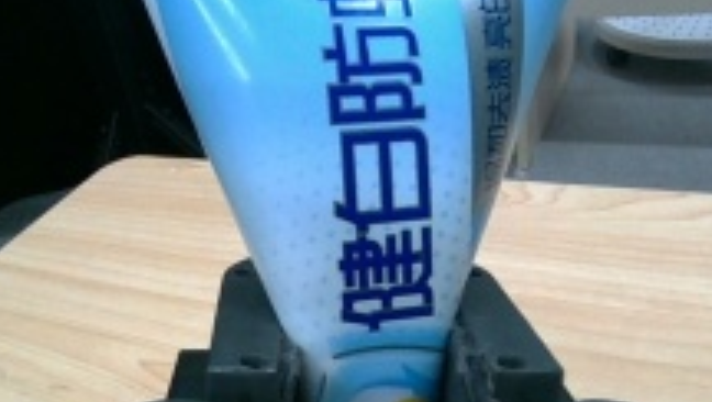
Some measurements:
- viewer distance to point (153, 367): 31.4 cm
- viewer distance to point (331, 87): 7.5 cm
- viewer distance to point (433, 192): 7.9 cm
- viewer distance to point (644, 1): 137.4 cm
- viewer distance to point (710, 84): 182.5 cm
- viewer distance to point (324, 110): 7.5 cm
- point (634, 258) z-depth: 33.4 cm
